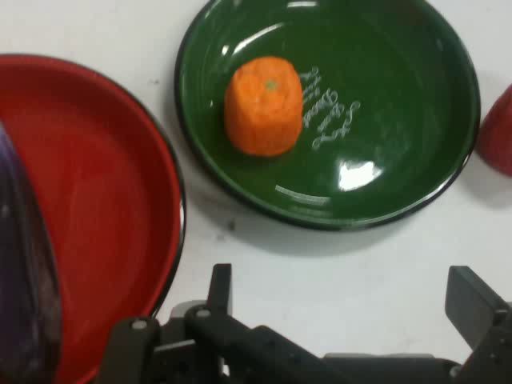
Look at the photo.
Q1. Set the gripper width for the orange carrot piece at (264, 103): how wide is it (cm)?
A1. 5.5

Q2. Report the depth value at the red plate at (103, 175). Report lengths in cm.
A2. 34.9

